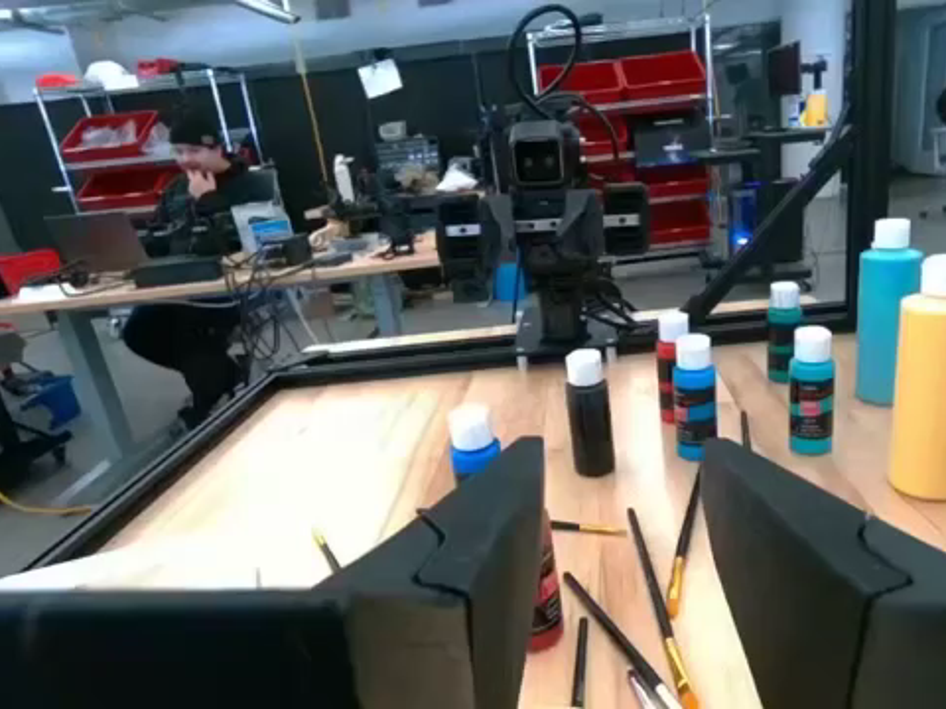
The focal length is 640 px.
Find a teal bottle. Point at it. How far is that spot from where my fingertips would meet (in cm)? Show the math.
Where the fingertips would meet: pixel (628, 471), depth: about 11.0 cm
Teal bottle: pixel (889, 262), depth: about 53.5 cm
Ahead = object depth - fingertip depth = 53.5 - 11.0 = 42.5 cm
Right of the fingertips: about 26.0 cm
Down from the fingertips: about -10.1 cm
Distance = sqrt(ahead^2 + right^2 + down^2) = sqrt(42.5^2 + 26.0^2 + (-10.1)^2) = 50.8 cm
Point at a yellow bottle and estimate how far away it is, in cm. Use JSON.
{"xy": [943, 314], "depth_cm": 38.9}
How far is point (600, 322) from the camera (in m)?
0.82
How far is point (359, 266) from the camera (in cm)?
199.3
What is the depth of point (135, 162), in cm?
404.3
